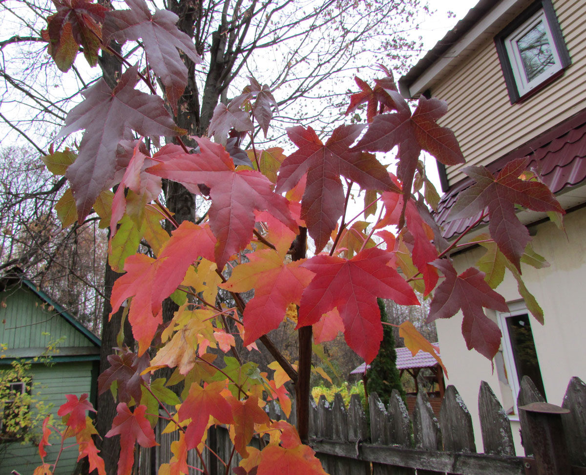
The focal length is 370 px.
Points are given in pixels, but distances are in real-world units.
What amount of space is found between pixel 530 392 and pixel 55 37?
2063 millimetres

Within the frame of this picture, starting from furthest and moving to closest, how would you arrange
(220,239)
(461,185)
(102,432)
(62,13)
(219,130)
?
(461,185), (102,432), (219,130), (62,13), (220,239)

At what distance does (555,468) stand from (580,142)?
3697 mm

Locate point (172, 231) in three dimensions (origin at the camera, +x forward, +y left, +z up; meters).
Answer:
(0.66, 0.22, 0.01)

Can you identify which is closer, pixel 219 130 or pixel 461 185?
pixel 219 130

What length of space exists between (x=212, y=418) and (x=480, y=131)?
6.39m

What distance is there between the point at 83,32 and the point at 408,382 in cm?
2347

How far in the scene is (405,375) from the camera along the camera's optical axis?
2198 cm

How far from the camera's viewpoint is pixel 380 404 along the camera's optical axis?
2.10m

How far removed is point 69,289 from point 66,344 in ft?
18.3

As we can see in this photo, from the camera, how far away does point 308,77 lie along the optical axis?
5.89 meters

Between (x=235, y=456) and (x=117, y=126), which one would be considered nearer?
(x=117, y=126)

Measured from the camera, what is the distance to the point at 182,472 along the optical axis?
116 centimetres

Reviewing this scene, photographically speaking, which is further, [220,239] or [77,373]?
[77,373]

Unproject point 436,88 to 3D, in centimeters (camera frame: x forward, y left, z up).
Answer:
(725, -285, 295)

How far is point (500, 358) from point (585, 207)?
233 centimetres

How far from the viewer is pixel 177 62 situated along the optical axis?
66 centimetres

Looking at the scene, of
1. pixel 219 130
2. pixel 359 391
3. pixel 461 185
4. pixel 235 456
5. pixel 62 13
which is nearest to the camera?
pixel 62 13

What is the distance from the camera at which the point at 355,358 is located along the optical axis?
2044 centimetres

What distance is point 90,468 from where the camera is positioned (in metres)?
1.52

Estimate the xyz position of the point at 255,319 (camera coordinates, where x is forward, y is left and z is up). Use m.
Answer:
(0.65, 0.07, -0.15)

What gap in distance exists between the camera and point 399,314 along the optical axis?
922 inches

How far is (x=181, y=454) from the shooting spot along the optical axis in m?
1.14
